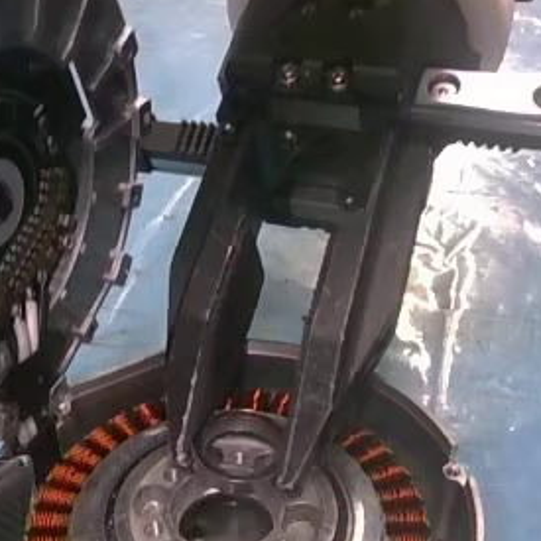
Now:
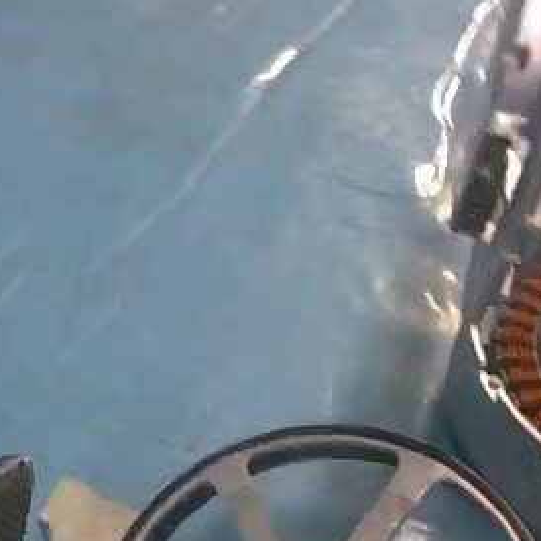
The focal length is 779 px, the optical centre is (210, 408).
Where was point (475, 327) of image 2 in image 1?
out of view
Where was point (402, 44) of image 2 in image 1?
hidden
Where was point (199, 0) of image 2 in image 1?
out of view
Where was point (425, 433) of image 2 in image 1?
out of view
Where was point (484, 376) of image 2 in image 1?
out of view
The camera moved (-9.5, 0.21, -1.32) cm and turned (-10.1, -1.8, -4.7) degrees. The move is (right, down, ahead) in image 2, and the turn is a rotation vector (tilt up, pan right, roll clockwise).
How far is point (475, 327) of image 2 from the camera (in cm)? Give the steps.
In image 1: out of view, so can't triangulate
Estimated depth ≈ 16.4 cm
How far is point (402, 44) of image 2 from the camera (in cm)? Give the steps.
In image 1: hidden, so can't triangulate
Estimated depth ≈ 30.4 cm
